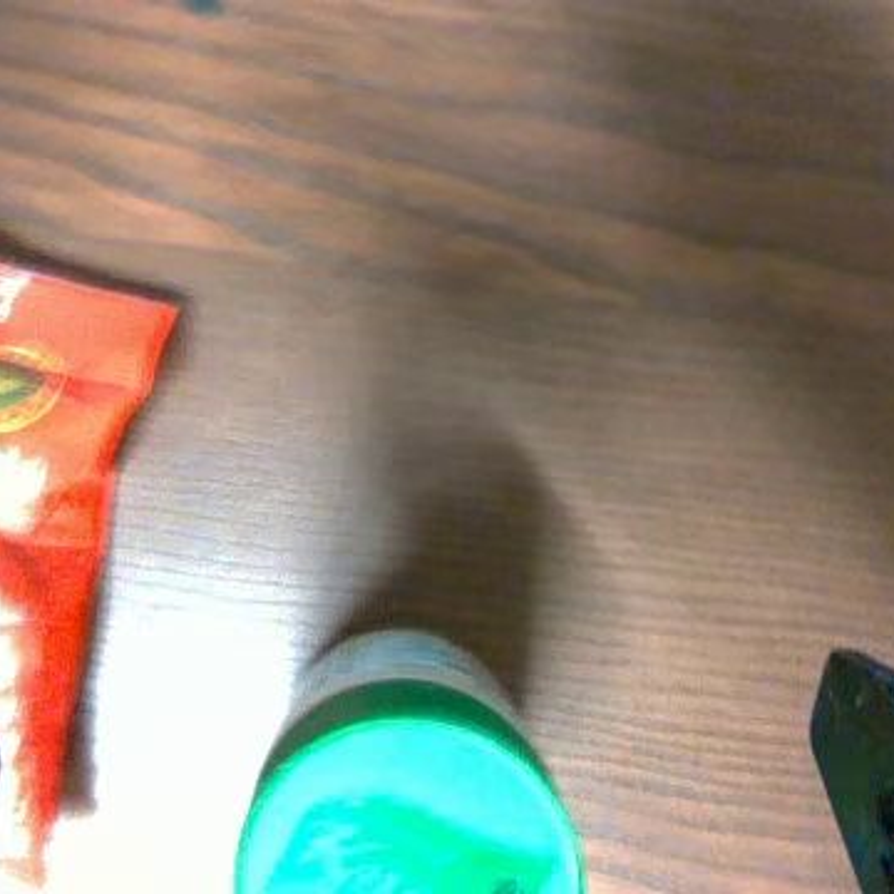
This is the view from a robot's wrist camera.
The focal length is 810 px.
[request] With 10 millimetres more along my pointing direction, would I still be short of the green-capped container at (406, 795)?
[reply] Yep.
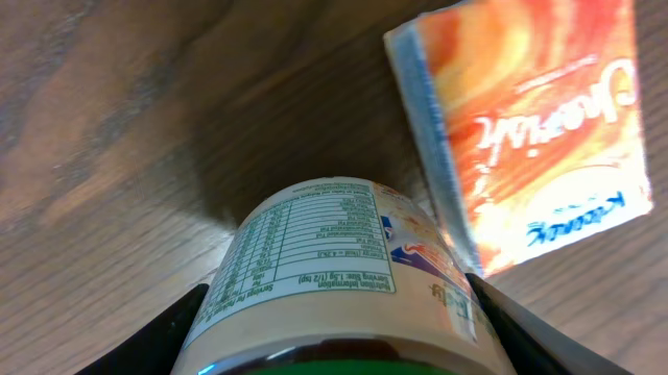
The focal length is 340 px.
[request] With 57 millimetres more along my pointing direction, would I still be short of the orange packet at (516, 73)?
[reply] Nope.
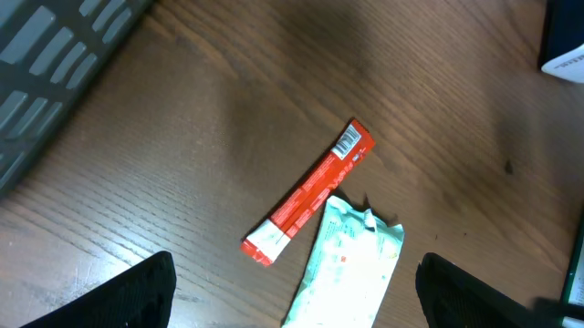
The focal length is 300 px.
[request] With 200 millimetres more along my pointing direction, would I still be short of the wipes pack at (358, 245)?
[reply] Nope.
